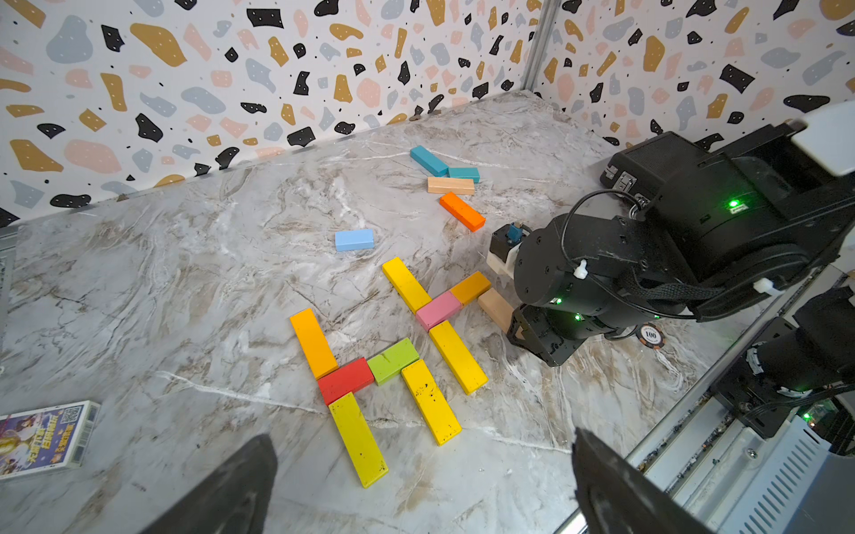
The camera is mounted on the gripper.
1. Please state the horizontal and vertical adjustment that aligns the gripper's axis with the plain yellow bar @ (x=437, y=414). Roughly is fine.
17 mm right, 193 mm down.
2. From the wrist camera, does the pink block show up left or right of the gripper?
Right.
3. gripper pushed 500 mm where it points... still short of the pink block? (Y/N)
N.
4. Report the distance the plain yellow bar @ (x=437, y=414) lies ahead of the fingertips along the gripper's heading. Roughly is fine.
174 mm.
